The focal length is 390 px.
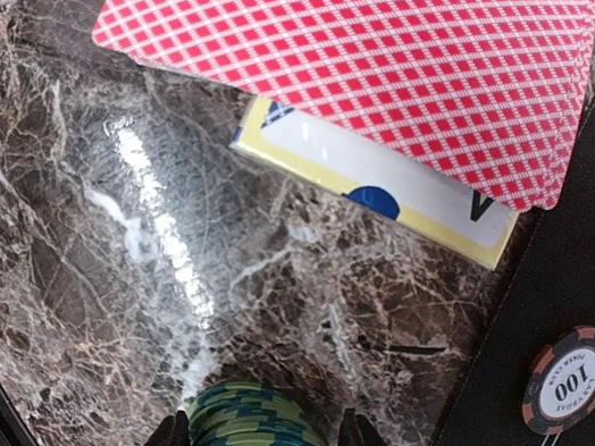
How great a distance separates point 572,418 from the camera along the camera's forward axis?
101 millimetres

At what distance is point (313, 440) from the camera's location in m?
0.07

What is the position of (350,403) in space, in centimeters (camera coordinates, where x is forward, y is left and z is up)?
(10.6, -1.6, -5.3)

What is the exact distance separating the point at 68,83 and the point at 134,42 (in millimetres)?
53

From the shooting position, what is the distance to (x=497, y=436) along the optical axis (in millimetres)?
105

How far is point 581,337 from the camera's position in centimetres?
9.7

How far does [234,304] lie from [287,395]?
3.2 centimetres

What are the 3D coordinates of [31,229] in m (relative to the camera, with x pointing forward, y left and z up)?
(0.101, 0.082, -0.002)

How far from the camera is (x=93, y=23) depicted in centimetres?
9.3

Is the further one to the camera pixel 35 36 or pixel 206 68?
pixel 35 36

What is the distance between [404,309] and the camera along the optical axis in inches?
4.03

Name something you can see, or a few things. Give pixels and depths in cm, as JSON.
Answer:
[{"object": "tabletop", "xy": [81, 247], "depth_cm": 10.1}, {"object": "red-backed cards", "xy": [365, 66], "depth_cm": 6.0}, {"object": "card box", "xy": [410, 196], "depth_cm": 7.9}, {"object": "black mat", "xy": [592, 247], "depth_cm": 9.7}]

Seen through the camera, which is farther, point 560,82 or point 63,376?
point 63,376

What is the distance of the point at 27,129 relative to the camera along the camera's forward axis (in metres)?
0.10

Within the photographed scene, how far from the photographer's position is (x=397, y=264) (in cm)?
10.1

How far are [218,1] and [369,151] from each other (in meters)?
0.04
